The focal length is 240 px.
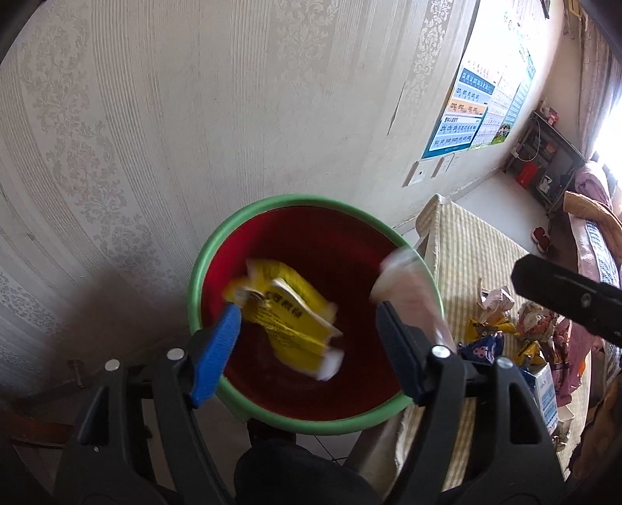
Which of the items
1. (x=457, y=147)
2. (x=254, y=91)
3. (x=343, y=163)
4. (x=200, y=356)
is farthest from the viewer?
(x=457, y=147)

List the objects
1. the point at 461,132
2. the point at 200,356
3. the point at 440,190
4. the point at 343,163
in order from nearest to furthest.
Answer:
the point at 200,356
the point at 343,163
the point at 461,132
the point at 440,190

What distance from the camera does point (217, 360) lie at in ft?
0.261

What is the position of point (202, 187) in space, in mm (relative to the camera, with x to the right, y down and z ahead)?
(-135, -73, 277)

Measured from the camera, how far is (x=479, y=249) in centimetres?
31.0

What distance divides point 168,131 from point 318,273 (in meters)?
0.272

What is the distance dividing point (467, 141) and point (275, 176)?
0.768 meters

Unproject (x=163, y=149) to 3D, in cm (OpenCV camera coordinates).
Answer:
(-15.6, -10.1, 20.8)

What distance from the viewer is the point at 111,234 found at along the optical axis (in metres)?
0.228

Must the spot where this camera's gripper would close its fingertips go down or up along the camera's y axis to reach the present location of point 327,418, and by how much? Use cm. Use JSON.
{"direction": "down", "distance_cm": 10.0}

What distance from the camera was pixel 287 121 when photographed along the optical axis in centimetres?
27.6

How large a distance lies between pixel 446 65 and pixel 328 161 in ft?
1.122

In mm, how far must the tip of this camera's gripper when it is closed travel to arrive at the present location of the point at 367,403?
118

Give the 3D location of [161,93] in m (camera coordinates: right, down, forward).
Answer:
(-0.140, -0.144, 0.161)

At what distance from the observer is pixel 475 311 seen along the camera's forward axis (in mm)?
242

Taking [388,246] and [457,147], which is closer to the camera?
[388,246]

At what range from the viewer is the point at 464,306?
24.5 cm

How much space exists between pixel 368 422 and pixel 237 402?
0.326 ft

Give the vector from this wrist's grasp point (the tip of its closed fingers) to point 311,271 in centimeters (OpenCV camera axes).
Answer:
(0.3, 0.5, 21.9)

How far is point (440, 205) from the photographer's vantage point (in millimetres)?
355

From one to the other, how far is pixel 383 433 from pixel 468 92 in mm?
740

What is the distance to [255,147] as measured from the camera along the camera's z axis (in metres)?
0.280

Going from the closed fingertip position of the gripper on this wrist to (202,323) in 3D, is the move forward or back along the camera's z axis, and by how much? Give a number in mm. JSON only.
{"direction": "forward", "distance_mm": 52}

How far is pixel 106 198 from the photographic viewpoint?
0.196 metres

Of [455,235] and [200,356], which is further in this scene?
[455,235]

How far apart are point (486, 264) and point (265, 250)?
1.074ft

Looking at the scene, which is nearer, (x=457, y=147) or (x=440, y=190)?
(x=457, y=147)
